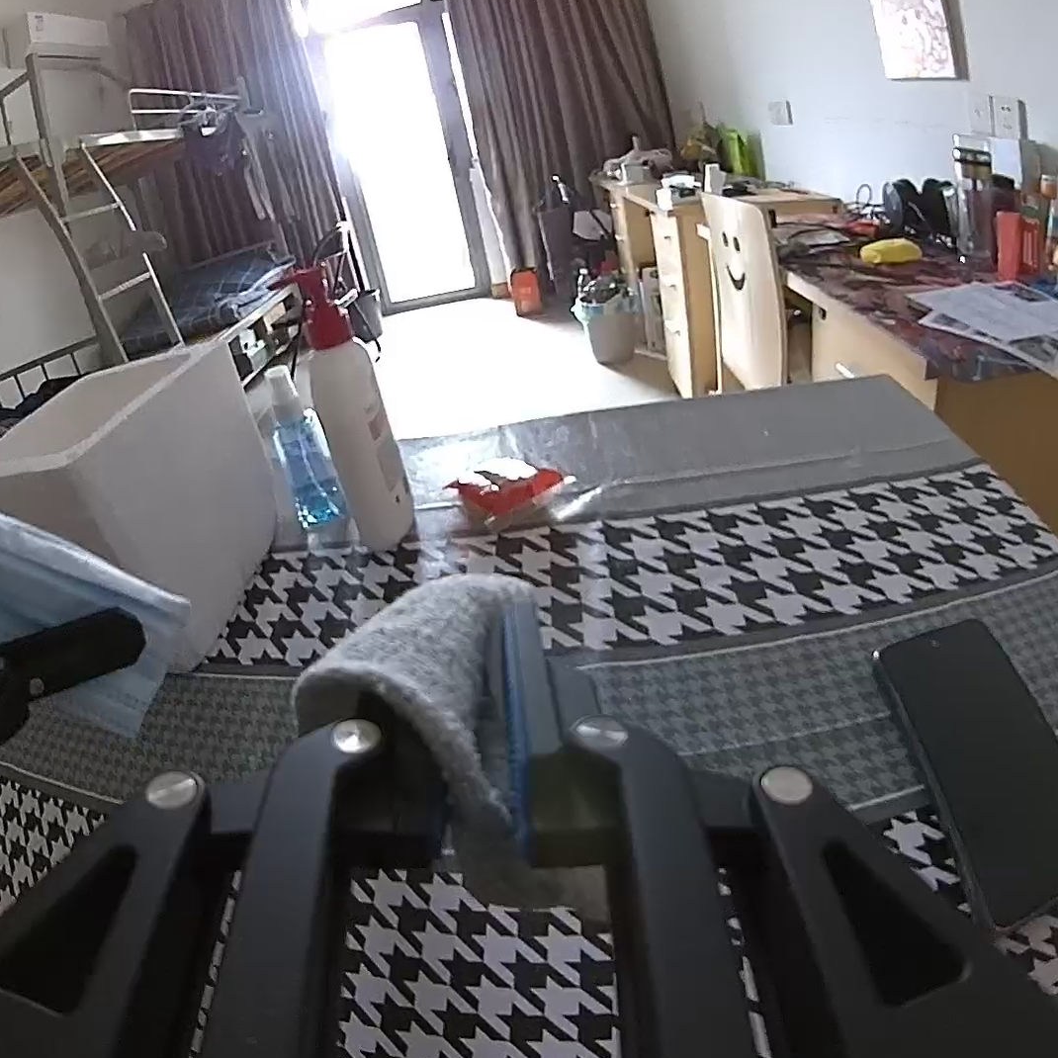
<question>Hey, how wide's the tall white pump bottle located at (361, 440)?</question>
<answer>43 mm.</answer>
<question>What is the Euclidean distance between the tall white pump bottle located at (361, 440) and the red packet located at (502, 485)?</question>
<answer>103 mm.</answer>
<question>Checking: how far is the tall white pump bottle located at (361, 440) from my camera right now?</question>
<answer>388 mm.</answer>
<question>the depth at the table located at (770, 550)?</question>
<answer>338 mm.</answer>
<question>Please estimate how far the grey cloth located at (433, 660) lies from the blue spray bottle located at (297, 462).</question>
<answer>382 mm.</answer>
